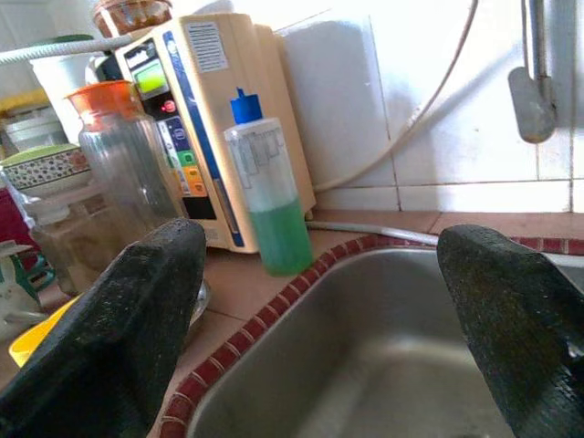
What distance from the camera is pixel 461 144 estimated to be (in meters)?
0.414

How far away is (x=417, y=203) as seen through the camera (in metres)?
0.473

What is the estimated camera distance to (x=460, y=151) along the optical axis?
0.418 metres

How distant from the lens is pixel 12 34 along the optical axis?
0.799 m

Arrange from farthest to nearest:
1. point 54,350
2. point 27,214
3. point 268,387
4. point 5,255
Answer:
point 27,214
point 5,255
point 268,387
point 54,350

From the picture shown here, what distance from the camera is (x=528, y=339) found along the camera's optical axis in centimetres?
6.4

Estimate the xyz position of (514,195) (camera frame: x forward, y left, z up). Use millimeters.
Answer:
(401, -245, 20)

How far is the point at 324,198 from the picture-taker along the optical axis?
555 mm

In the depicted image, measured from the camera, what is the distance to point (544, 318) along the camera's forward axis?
62 millimetres

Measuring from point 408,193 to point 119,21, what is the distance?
45.4 centimetres

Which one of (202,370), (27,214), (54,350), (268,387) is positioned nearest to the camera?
(54,350)

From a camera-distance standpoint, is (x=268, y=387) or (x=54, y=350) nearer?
(x=54, y=350)

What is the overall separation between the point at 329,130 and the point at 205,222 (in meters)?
0.210

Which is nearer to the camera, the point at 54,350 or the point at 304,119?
the point at 54,350

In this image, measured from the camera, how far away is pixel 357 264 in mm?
427

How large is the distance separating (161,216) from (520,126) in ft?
1.308

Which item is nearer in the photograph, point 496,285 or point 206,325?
point 496,285

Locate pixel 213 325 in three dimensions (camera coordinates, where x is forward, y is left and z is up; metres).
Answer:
(0.352, 0.076, -0.107)

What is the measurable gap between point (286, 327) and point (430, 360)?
18.7 cm

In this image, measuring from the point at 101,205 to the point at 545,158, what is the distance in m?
0.503

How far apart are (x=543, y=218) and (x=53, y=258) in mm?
567

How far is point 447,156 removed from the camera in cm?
42.8

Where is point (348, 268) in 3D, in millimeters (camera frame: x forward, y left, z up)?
(425, -65, -63)
